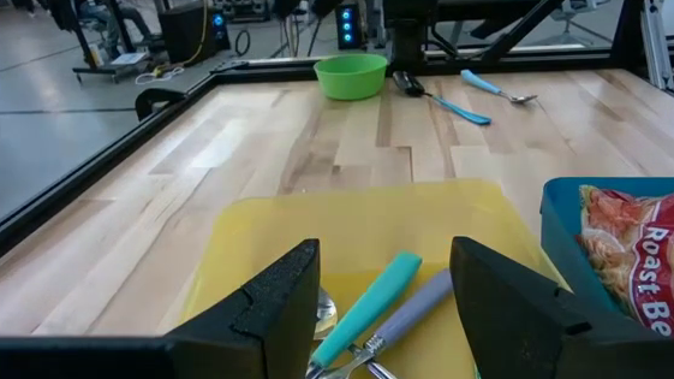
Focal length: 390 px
extra depth of the spot at pixel [101, 125] over the spot at pixel [316, 158] (millimeters) = 2728
extra depth of the spot at pixel [0, 98] over the spot at pixel [216, 266] (millimeters) = 3816
extra depth of the spot at pixel [356, 70] over the spot at pixel [60, 221] (millimeters) = 270
the spot at pixel [145, 171] camera depth (millimeters) = 477
